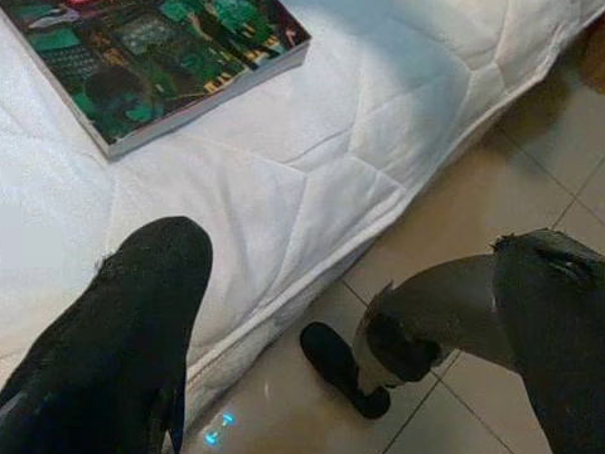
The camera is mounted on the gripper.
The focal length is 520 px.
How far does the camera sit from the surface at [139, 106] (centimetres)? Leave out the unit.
26.3

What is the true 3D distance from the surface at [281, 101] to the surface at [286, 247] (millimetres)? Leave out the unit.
87

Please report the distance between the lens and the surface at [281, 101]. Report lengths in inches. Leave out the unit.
12.1

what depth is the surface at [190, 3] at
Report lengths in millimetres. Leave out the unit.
295

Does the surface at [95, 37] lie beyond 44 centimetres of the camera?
No.

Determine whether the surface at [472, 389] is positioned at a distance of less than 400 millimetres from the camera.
No.

